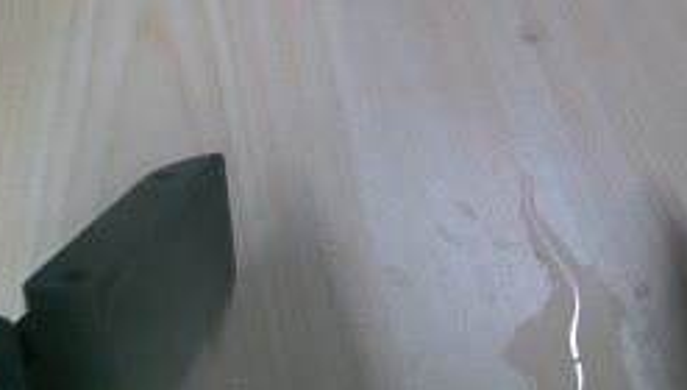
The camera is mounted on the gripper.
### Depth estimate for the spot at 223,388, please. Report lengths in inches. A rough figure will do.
4 inches.

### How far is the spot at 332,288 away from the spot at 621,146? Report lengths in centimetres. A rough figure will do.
6 centimetres.

